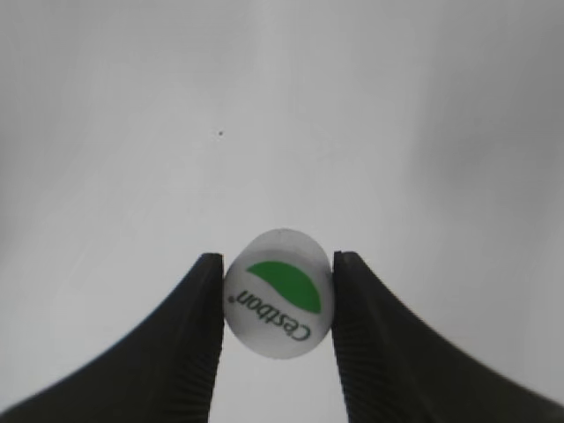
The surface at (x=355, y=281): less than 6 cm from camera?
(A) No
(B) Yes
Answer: (A) No
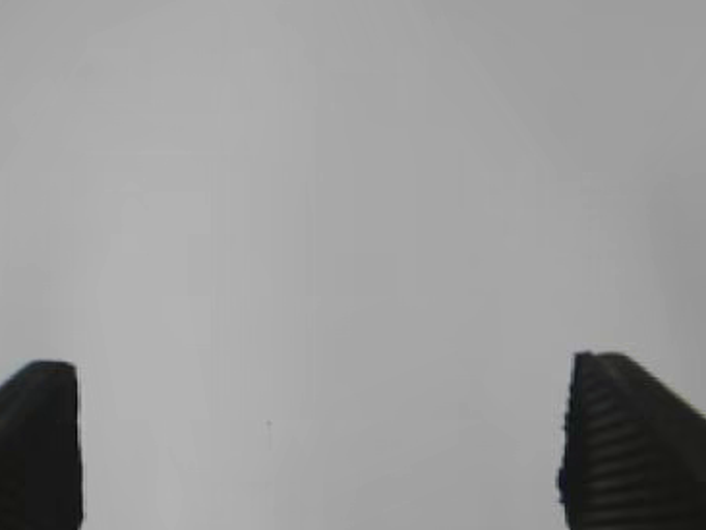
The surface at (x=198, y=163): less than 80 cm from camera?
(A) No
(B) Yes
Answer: (B) Yes
